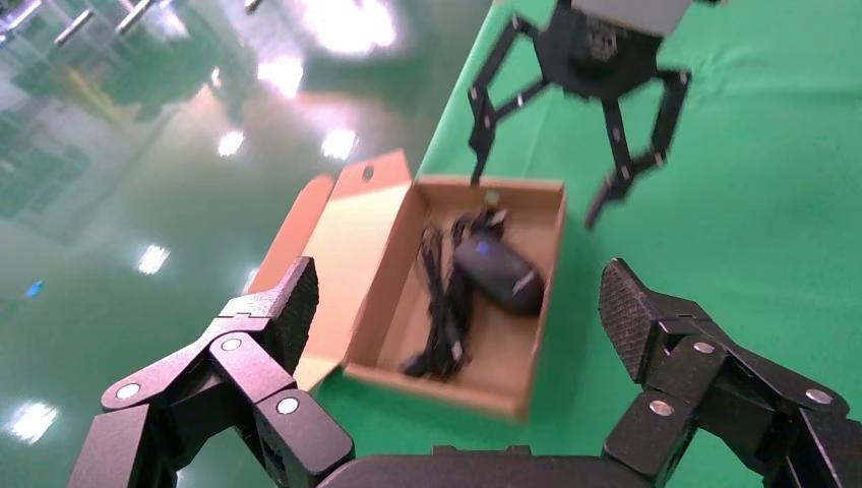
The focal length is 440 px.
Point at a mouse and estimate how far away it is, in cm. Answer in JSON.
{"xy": [501, 273], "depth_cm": 45.0}
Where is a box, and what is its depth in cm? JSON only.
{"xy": [357, 218], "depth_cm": 59.4}
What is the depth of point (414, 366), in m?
0.452
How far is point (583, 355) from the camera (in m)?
0.424
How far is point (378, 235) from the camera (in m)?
0.563
